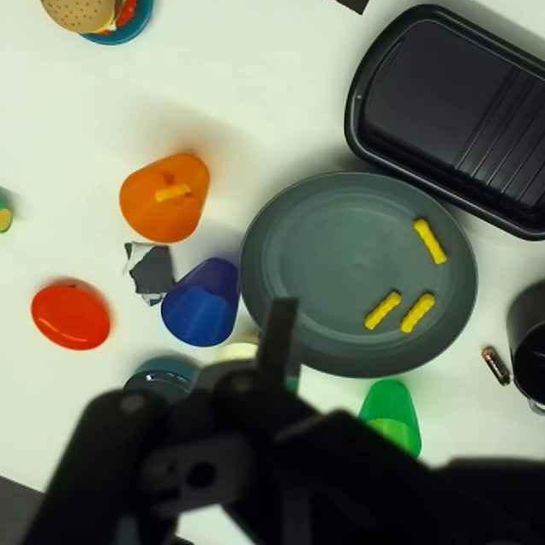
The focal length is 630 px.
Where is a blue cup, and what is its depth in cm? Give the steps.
Pixel: (199, 312)
Endpoints: (173, 336), (238, 278)
Size in pixels = sqrt((238 - 173)^2 + (336 - 278)^2) = 87 px
Actual size ≈ 9.1 cm
Distance = focal length * actual size / size in pixels = 630 * 9.1 / 87 = 65.9 cm
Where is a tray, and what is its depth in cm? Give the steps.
Pixel: (445, 90)
Endpoints: (444, 201), (525, 51)
Size in pixels = sqrt((525 - 444)^2 + (201 - 51)^2) = 170 px
Actual size ≈ 15.3 cm
Distance = focal length * actual size / size in pixels = 630 * 15.3 / 170 = 56.7 cm
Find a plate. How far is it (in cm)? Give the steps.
Pixel: (325, 254)
Endpoints: (240, 275), (476, 275)
Size in pixels = 476 - 240 = 236 px
Actual size ≈ 24.8 cm
Distance = focal length * actual size / size in pixels = 630 * 24.8 / 236 = 66.2 cm
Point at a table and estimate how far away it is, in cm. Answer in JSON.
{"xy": [238, 83], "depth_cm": 60.6}
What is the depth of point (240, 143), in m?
0.636
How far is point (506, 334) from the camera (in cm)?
71.0
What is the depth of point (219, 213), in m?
0.676
